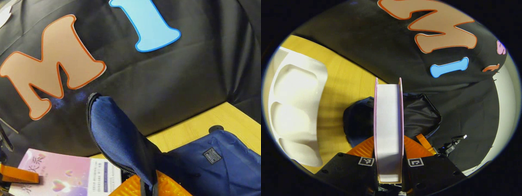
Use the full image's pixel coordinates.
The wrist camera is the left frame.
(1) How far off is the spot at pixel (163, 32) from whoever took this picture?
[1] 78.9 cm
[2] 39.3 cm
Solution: 2
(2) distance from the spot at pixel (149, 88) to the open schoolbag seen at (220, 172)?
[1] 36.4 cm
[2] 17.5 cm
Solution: 1
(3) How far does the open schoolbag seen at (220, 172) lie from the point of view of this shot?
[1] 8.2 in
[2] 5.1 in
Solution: 1
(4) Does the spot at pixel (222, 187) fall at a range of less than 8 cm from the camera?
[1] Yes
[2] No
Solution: 2
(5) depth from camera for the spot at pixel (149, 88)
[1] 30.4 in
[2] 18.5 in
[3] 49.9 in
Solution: 2
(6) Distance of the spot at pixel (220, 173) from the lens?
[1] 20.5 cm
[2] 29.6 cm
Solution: 1
